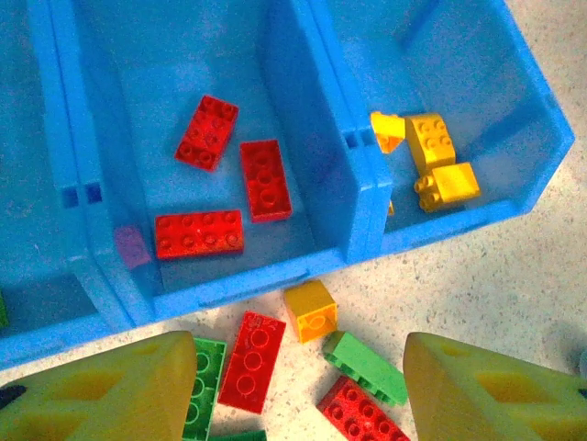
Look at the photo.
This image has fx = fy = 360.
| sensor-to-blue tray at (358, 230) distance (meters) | 0.225 |
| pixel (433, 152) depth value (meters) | 0.325 |
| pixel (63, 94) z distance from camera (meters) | 0.187 |
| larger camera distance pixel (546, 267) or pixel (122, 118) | pixel (546, 267) |
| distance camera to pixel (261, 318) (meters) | 0.260 |
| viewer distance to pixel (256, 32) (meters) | 0.315 |
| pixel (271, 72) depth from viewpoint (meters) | 0.311 |
